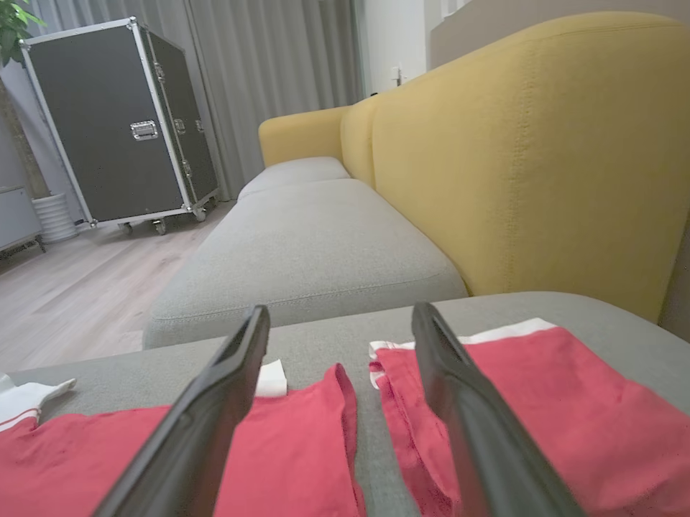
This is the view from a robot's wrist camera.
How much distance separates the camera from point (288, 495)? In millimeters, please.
191
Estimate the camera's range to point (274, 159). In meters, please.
2.679
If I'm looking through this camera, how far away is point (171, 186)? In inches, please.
94.2
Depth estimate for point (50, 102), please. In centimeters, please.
214.8
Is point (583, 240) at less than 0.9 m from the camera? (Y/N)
Y
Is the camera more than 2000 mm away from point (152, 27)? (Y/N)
Y
